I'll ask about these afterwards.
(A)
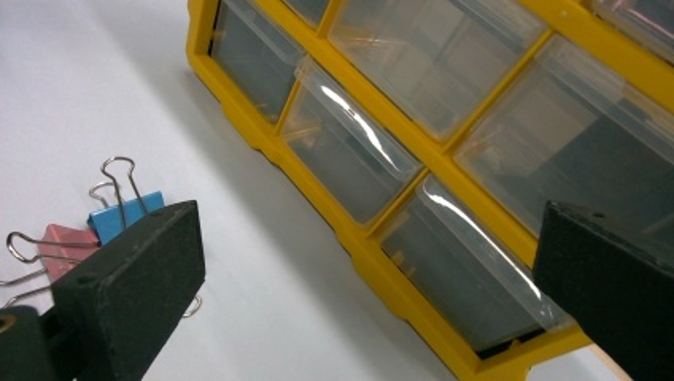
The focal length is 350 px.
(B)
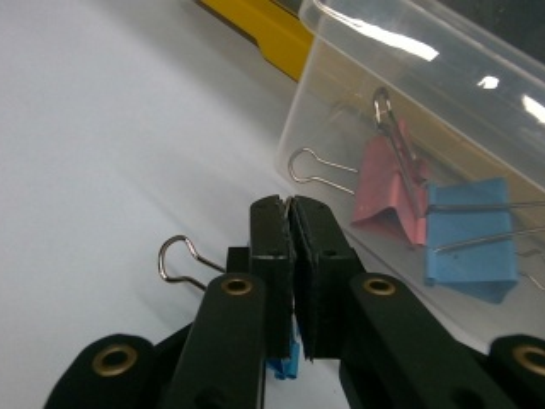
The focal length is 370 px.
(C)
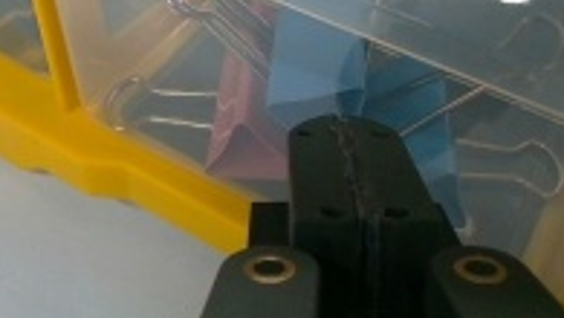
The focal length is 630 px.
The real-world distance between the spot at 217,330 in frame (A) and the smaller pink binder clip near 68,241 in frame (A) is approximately 4 in.
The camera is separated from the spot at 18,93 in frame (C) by 6 in.
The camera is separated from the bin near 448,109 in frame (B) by 3 in.
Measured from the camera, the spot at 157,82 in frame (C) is 5 in away.
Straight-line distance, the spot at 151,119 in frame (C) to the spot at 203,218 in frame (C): 1 in.
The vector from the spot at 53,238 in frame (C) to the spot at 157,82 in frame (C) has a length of 2 in.
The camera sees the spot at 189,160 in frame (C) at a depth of 6 in.
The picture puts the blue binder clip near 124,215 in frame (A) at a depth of 8 in.
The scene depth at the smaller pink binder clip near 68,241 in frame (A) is 7 in.
